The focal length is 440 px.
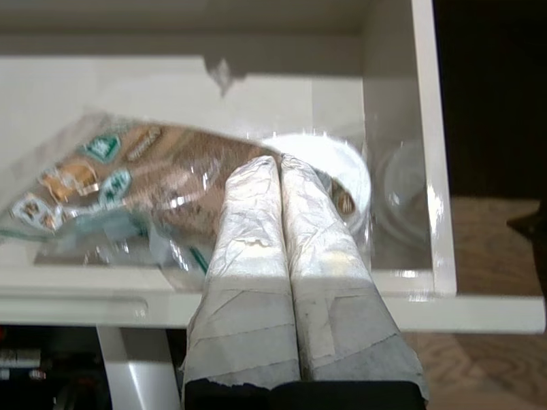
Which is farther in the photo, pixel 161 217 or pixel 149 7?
pixel 149 7

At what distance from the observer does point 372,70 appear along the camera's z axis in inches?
18.11

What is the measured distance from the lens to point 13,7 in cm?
43.3

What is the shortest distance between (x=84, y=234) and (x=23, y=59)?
276 millimetres

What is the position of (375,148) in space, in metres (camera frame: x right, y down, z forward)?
(0.103, -0.058, 0.458)

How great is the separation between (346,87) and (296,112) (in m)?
0.064

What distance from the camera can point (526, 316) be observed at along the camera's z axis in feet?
0.840

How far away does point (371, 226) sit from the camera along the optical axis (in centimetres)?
45.4

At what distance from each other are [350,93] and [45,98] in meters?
0.338

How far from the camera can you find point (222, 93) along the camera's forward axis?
48.7 cm

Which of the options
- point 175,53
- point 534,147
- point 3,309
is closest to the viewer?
point 3,309

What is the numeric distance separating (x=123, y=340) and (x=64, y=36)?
1.234ft

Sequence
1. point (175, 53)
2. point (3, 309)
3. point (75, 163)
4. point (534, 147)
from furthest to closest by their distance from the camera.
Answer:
point (534, 147)
point (175, 53)
point (75, 163)
point (3, 309)

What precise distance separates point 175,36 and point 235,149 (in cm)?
20.3

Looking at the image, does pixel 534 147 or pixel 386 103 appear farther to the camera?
pixel 534 147

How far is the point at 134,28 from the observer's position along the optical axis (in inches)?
18.95

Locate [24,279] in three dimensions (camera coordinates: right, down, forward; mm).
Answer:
(-163, 49, 277)

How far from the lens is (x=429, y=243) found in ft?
1.080

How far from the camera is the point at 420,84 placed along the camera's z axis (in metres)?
0.342

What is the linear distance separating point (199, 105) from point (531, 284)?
73.9cm

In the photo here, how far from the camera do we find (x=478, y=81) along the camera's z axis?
94.6cm

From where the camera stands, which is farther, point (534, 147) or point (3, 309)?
point (534, 147)

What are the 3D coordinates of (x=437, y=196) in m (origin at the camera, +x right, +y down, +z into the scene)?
(0.119, -0.007, 0.332)
